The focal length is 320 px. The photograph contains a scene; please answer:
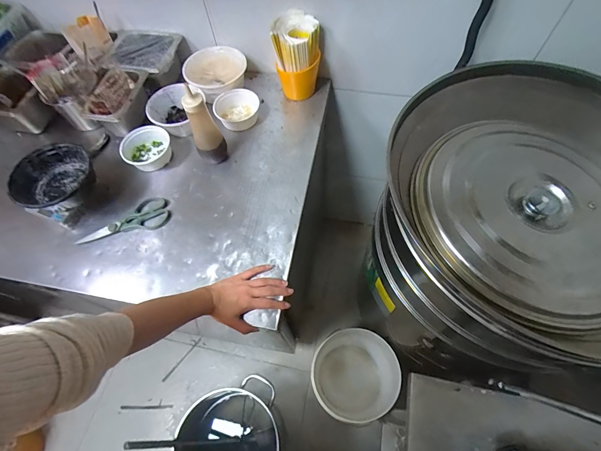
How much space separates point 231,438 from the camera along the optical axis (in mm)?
1082

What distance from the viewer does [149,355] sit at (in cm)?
133.3

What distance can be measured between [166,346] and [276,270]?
93.7 centimetres

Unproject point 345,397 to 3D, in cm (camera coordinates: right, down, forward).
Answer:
(17.1, 65.9, 122.6)

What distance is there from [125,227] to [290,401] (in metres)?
0.948

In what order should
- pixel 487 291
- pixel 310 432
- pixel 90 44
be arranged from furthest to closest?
pixel 310 432, pixel 90 44, pixel 487 291

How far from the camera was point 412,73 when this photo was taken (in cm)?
113.0

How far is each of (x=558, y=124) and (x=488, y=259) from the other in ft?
1.326

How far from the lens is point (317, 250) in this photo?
1.607 m

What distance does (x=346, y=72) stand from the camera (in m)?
1.064

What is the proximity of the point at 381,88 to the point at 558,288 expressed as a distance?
2.828ft

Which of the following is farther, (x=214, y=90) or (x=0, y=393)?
(x=214, y=90)

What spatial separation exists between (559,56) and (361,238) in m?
0.990

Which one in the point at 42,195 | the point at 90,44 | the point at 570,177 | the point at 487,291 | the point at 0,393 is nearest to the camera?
the point at 0,393

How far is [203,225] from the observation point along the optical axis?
2.349 feet

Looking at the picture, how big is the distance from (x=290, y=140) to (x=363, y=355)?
2.920ft

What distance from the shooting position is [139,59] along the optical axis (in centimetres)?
93.9

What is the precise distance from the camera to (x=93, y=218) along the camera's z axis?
745 mm

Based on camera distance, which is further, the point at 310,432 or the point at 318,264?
the point at 318,264

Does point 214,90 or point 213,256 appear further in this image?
point 214,90

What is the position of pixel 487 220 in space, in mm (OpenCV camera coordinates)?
(346, -8, 592)

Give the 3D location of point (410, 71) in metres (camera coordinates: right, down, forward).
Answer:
(0.384, -0.540, 1.122)

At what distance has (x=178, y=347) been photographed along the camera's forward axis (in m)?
1.347
